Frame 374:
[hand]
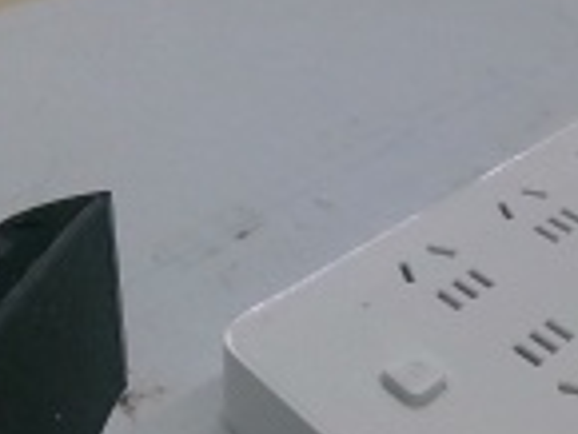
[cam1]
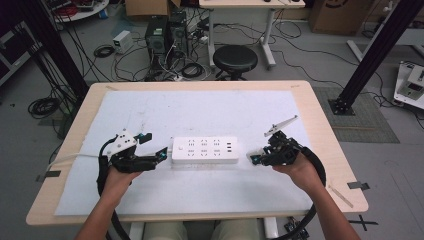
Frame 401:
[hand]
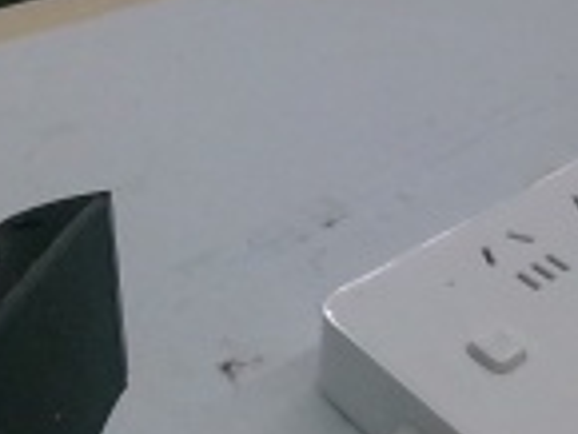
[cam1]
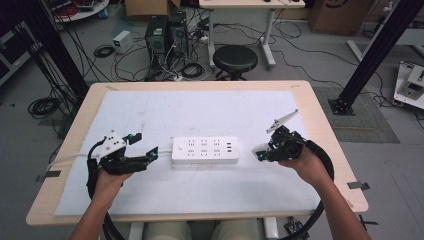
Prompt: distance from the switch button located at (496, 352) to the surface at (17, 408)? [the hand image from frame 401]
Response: ~15.3 centimetres

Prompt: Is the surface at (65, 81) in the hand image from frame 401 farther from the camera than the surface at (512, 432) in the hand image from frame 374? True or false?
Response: true

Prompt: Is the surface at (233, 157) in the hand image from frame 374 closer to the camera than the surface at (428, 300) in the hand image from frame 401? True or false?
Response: false

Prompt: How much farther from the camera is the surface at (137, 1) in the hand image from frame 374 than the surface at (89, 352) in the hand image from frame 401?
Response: 33.4 centimetres

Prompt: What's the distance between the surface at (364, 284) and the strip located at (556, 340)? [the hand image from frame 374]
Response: ~5.0 centimetres

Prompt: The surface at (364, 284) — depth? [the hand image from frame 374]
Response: ~22.4 centimetres

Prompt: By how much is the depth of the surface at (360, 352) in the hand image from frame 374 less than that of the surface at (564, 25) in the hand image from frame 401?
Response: 23.4 centimetres

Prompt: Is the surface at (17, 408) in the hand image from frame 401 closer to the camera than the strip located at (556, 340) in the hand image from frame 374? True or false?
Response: true

